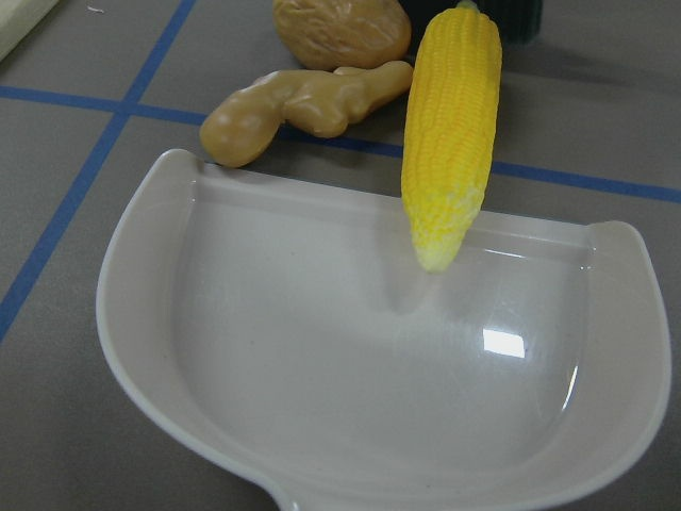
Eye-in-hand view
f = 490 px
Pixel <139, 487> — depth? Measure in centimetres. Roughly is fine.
19 cm
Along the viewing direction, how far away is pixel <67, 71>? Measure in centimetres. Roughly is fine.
32 cm
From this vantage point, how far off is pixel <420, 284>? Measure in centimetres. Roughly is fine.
25 cm
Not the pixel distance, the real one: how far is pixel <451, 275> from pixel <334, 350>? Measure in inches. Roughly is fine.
3 in
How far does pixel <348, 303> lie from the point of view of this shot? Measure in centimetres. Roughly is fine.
24 cm
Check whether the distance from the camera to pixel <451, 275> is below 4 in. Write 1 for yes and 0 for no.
0
